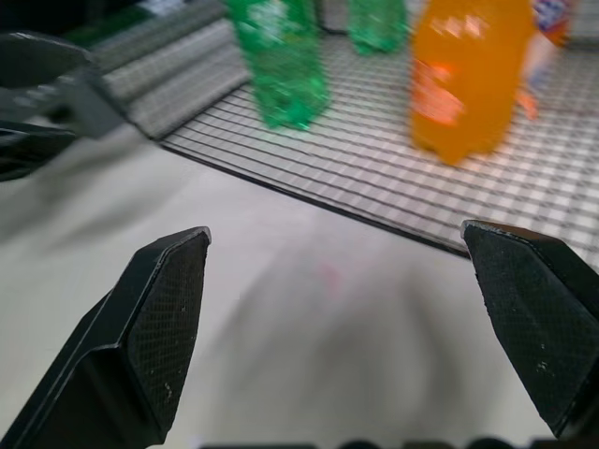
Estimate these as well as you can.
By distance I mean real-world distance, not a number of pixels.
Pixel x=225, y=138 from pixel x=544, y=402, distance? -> 290 mm
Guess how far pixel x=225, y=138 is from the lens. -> 317 mm
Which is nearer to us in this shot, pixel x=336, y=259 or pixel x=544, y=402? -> pixel x=544, y=402
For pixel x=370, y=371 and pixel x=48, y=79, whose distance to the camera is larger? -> pixel x=48, y=79
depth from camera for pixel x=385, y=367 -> 148 mm
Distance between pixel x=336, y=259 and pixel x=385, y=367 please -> 63 mm
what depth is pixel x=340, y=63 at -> 380 mm
